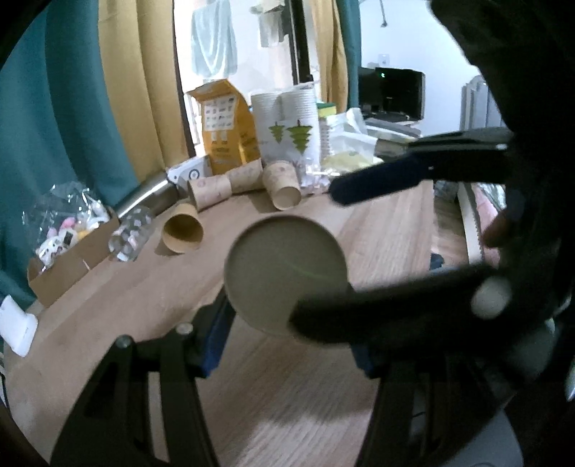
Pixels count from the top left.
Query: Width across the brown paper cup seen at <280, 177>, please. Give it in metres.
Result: 0.059 m
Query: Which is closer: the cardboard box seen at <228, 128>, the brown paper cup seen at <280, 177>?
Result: The brown paper cup, by the look of it.
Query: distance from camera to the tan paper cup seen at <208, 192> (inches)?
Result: The tan paper cup seen at <208, 192> sits about 16.5 in away.
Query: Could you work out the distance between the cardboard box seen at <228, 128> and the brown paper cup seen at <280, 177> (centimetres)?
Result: The distance is about 19.5 cm.
